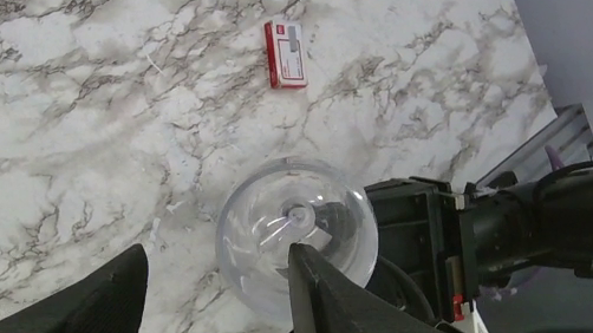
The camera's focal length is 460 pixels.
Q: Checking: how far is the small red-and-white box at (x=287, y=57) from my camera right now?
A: Its depth is about 19.0 in.
